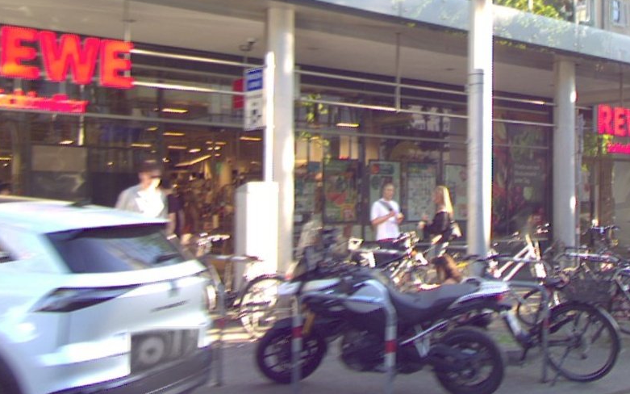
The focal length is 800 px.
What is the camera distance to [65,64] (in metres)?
9.60

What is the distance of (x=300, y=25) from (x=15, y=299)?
316 inches

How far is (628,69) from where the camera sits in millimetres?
17177

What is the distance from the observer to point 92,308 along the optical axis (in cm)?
479

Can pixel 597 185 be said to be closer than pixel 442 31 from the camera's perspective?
No

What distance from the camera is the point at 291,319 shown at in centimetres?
669

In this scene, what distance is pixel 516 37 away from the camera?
13353 mm

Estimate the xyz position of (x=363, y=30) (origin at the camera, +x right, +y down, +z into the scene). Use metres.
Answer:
(0.79, -2.54, 12.70)

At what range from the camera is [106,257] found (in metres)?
5.03

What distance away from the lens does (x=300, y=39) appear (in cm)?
1298

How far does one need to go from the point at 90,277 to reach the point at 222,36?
28.5 feet

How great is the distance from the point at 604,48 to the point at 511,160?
4354mm

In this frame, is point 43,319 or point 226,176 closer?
point 43,319

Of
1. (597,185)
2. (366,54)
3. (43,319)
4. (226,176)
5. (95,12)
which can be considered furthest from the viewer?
(226,176)

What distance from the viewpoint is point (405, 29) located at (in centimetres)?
1269

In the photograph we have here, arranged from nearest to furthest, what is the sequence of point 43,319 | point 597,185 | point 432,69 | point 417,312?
point 43,319 → point 417,312 → point 432,69 → point 597,185

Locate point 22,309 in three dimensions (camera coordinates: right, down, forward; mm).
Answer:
(-1686, 627, 4773)

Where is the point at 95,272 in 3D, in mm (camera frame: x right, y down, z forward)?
(-1295, 432, 4875)

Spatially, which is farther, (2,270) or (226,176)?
(226,176)

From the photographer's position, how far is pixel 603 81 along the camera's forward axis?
1705 cm

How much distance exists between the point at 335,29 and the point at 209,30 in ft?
6.42

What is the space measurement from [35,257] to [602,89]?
16.0 metres

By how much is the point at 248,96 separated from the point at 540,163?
10892 mm
